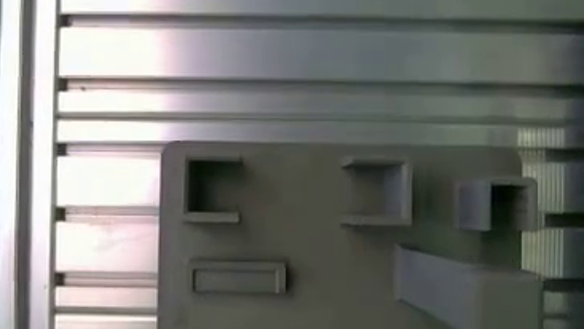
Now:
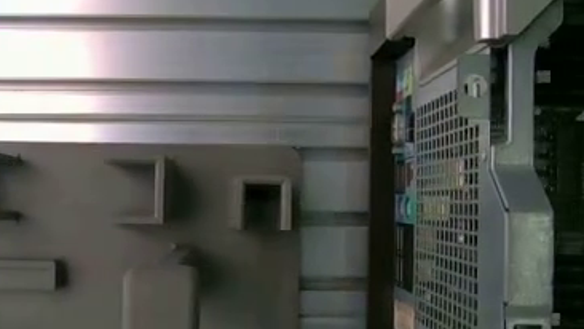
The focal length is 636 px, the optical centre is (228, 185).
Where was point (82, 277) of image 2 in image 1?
[305, 279]
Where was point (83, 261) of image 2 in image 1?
[306, 262]
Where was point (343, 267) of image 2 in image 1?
[561, 268]
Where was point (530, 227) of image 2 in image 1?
out of view
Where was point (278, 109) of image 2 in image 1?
[496, 110]
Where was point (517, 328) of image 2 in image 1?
out of view
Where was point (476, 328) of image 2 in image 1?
out of view
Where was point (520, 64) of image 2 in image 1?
out of view
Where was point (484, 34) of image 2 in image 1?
out of view
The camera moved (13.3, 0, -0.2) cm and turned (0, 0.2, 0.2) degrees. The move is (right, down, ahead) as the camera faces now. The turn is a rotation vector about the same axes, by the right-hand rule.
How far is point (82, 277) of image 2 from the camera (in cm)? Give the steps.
Same point in image 1: (305, 279)
Lens distortion: small
With the camera's turn undone = (305, 279) rotated by (0, -0.2, -0.2) degrees = (303, 279)
Disparity in x = 303 - 82 = 221 px
Pixels from centre = 303 - 228 = 75 px
Depth = (focal length · move right - pixels from centre · move ahead) / disparity = (636 · 13.3 - 75 · (-0.2)) / 221 = (8458.8 - (-15)) / 221 = 8473.8 / 221 = 38.3 cm
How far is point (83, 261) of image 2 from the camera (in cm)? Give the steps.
Same point in image 1: (306, 262)
Lens distortion: small
With the camera's turn undone = (306, 262) rotated by (0, -0.2, -0.2) degrees = (304, 262)
Disparity in x = 304 - 83 = 221 px
Pixels from centre = 304 - 228 = 76 px
Depth = (focal length · move right - pixels from centre · move ahead) / disparity = (636 · 13.3 - 76 · (-0.2)) / 221 = (8458.8 - (-15.2)) / 221 = 8474 / 221 = 38.3 cm
